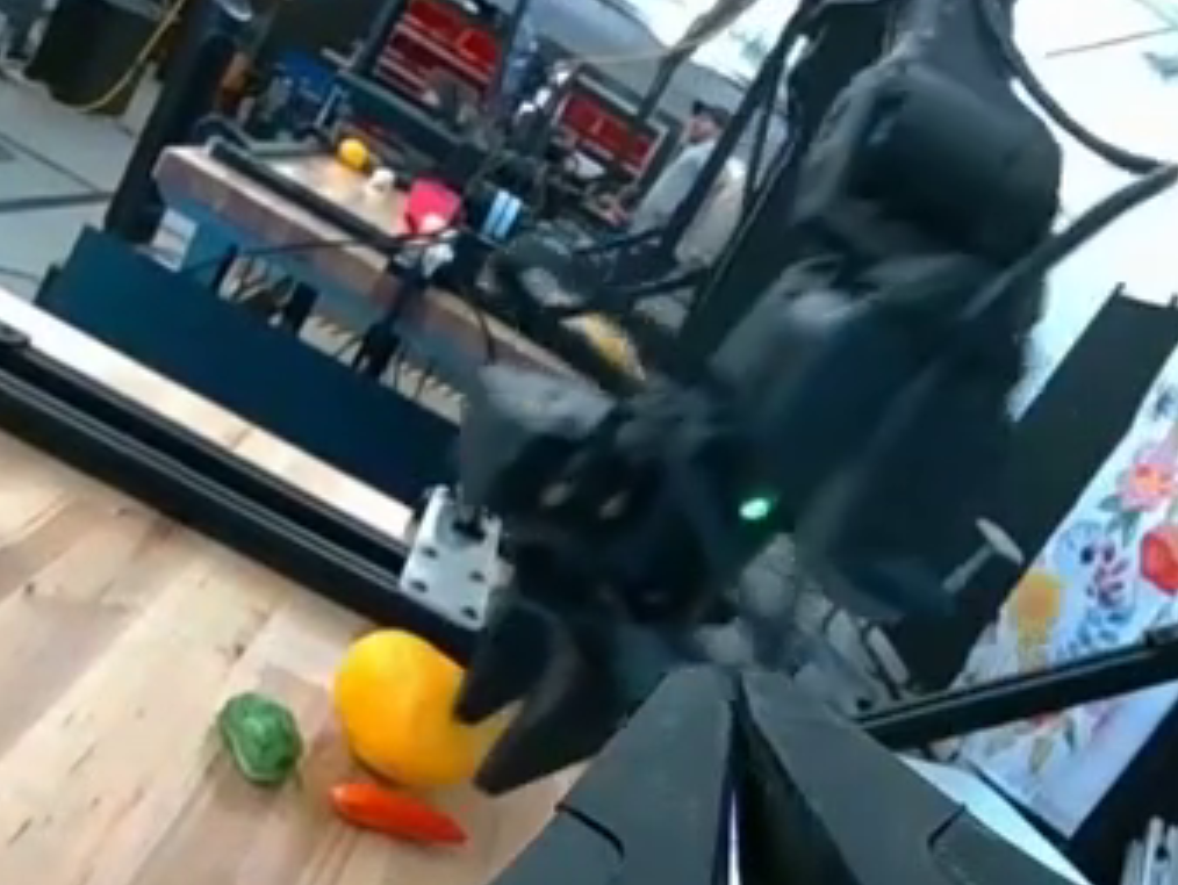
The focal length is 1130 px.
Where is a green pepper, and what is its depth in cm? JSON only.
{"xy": [259, 729], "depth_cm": 43.2}
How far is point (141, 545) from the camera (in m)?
0.535
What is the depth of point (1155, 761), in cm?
65.3
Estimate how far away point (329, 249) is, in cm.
153.6
